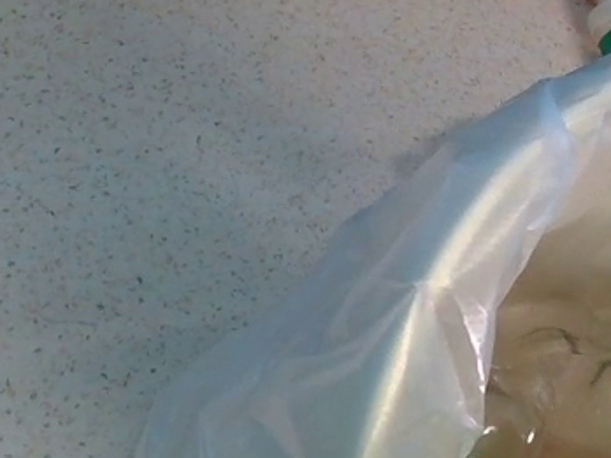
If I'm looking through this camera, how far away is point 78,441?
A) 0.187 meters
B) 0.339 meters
B
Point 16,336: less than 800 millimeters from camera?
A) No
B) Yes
B
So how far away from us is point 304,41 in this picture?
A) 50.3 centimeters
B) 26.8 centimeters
A
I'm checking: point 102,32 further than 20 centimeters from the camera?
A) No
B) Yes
B
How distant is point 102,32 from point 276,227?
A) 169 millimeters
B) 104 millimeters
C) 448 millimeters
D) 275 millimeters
A
